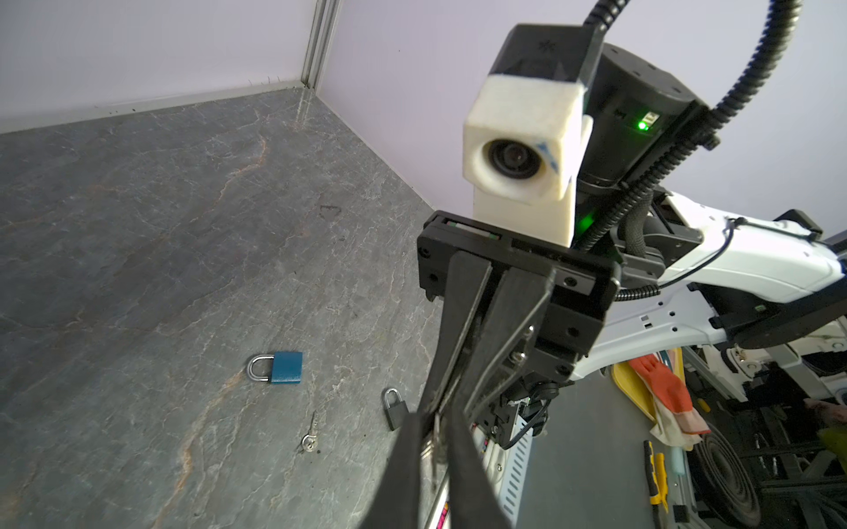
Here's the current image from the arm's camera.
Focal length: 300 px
Projected onto the approach axis, the distance from the fingertips to the blue padlock at (286, 368) comes to 9 in.
Aligning the claw with the small silver key at (310, 439) in the gripper's own frame takes 6 in to the left and 10 in down.
Horizontally, the black textured padlock at (395, 410) is offset from the gripper to the left.
With respect to the gripper tips, the lateral displacement of the blue padlock at (286, 368) is 7 in to the left.
The distance between the lens and the small silver key at (310, 439) is 14 in.
In camera coordinates, the black textured padlock at (395, 410) has a depth of 17 in.
